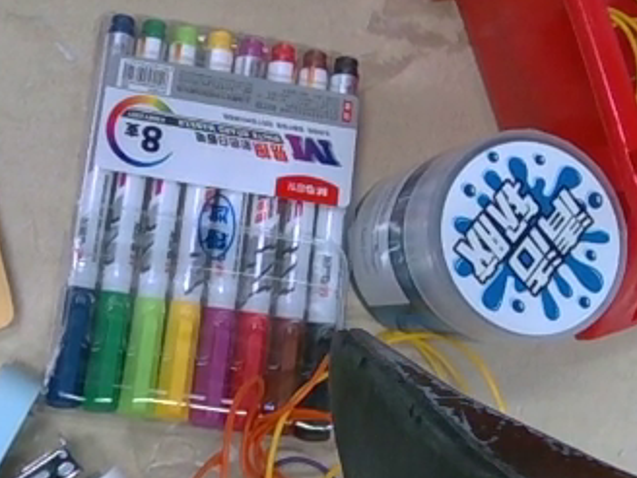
**Question:** Where along the depth axis is the surface at 309,158, counting from the camera? Measure in cm. Use a full sentence.
**Answer:** From the lens, the surface at 309,158 is about 30.4 centimetres away.

**Question:** From the camera, how far is the surface at 237,465? Measure in cm. Use a full sentence.
**Answer:** From the look of it, the surface at 237,465 is 29.8 centimetres from the camera.

**Question:** camera to the surface at 470,381 distance pls
Measure in cm. Use a full sentence.
**Answer:** Looking through the camera, the surface at 470,381 is about 33.1 centimetres away.

**Question:** Of the surface at 393,156 and the surface at 12,127, which is a longer way from the camera? Use a full sentence.
**Answer:** Of the surface at 393,156 and the surface at 12,127, the one sitting further away is the surface at 393,156.

**Question:** How far is the surface at 469,35 from where the picture was taken? Measure in cm. Use a full sentence.
**Answer:** From the lens, the surface at 469,35 is about 34.6 centimetres away.

**Question:** From the surface at 12,127, how far is the surface at 393,156? Measure in cm. Use a full sentence.
**Answer:** The estimated distance from the surface at 393,156 to the surface at 12,127 is 14.4 centimetres.

**Question:** What's the distance from my viewpoint to the surface at 445,360? Measure in cm. Use a full sentence.
**Answer:** Seen from the camera, the surface at 445,360 lies at a depth of 32.7 centimetres.

**Question:** The surface at 309,158 to the surface at 445,360, how far? Measure in cm. Use a full sentence.
**Answer:** The estimated distance from the surface at 445,360 to the surface at 309,158 is 9.2 centimetres.

